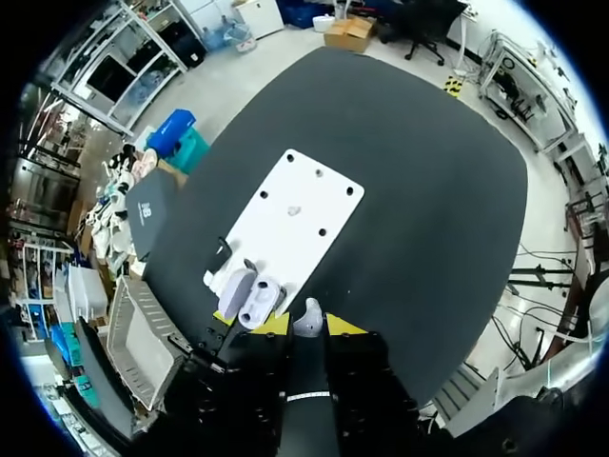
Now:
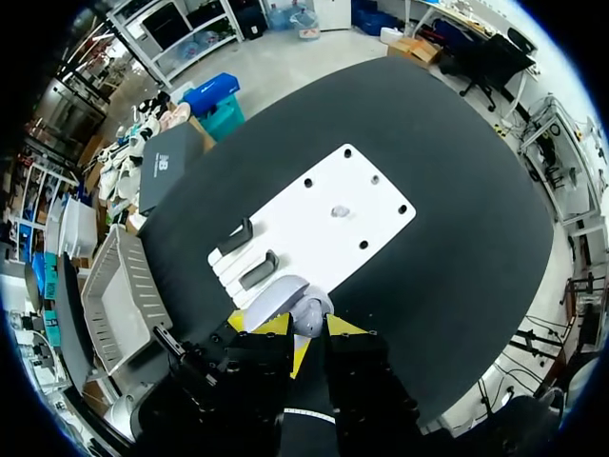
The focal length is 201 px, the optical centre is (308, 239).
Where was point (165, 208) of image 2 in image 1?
[158, 250]
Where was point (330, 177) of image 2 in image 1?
[281, 183]
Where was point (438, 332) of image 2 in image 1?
[420, 292]
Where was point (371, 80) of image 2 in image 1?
[301, 81]
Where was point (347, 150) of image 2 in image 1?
[289, 156]
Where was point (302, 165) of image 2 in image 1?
[256, 179]
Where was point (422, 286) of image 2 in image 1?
[388, 253]
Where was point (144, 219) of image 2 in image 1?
[143, 264]
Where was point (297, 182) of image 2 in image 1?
[255, 196]
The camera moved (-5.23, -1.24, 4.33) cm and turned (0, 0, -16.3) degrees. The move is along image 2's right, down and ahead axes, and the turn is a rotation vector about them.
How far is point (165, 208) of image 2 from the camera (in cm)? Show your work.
In image 1: (158, 250)
Lens distortion: too large to triangulate
Estimated depth ≈ 33.9 cm
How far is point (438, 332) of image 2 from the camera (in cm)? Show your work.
In image 1: (420, 292)
Lens distortion: too large to triangulate
Estimated depth ≈ 24.4 cm
